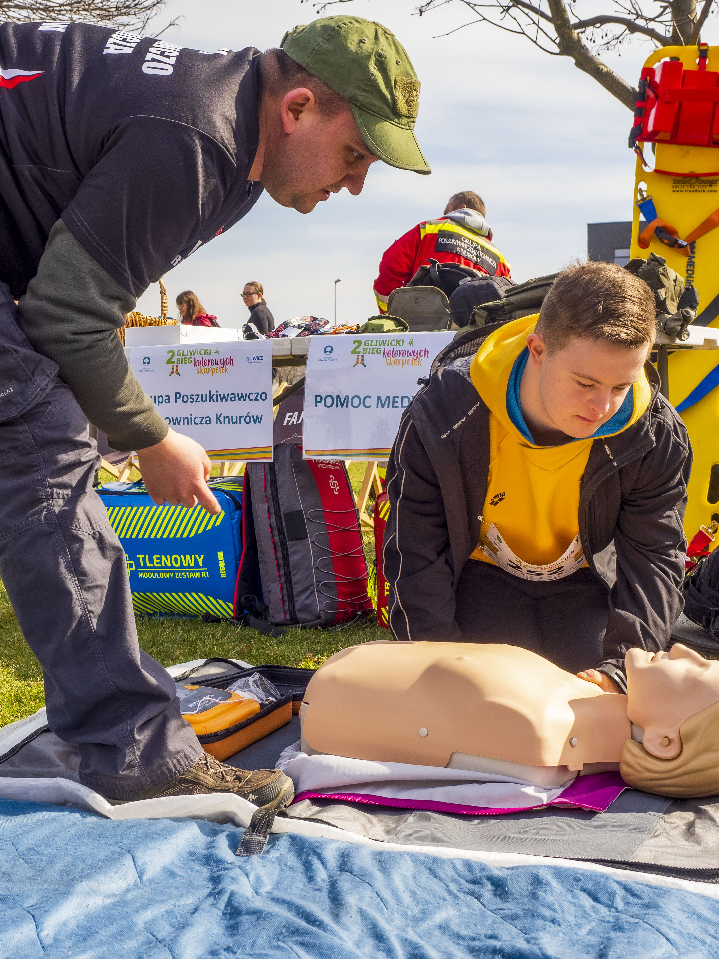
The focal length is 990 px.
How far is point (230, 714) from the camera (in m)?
2.52
